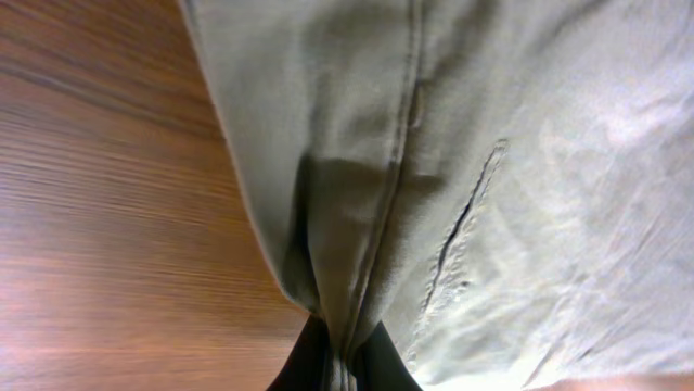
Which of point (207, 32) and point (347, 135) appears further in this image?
point (347, 135)

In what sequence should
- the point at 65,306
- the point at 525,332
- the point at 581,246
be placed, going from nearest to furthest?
the point at 65,306 < the point at 581,246 < the point at 525,332

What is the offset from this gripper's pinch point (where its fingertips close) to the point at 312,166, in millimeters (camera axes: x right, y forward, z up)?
(-14, 54, 46)

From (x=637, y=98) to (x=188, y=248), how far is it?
239 mm

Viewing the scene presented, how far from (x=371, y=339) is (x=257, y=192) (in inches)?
3.57

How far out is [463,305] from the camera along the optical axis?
217mm

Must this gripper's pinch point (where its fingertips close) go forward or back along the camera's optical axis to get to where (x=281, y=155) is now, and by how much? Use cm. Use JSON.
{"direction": "forward", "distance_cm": 4.7}

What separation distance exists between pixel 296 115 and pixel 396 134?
0.04 metres

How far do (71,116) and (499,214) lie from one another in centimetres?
19.4

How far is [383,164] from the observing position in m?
0.16

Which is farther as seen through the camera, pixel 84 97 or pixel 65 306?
pixel 65 306

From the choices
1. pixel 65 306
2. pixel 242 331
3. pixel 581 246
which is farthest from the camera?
pixel 581 246

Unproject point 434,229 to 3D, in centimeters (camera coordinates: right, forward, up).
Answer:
(4.5, 18.4, -1.7)

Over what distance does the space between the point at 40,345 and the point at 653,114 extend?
32.4cm

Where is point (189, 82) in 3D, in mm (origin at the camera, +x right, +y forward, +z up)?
(-54, 120, 39)

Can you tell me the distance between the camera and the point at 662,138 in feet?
0.69

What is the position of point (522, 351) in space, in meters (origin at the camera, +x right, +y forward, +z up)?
(0.132, 0.266, -0.118)

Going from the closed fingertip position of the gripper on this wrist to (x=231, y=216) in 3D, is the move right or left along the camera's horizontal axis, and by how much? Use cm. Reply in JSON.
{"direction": "left", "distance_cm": 4.8}

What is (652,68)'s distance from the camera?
0.595 feet

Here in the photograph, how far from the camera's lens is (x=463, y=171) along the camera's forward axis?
174 millimetres

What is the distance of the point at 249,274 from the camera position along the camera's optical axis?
0.530 feet

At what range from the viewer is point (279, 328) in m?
0.18

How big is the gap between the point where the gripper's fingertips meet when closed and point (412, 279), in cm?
10.5

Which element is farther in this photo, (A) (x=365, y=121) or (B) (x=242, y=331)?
(B) (x=242, y=331)

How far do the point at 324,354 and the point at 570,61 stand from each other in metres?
0.18

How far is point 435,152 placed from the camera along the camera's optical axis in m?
0.17

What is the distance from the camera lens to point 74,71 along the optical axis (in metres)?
0.11
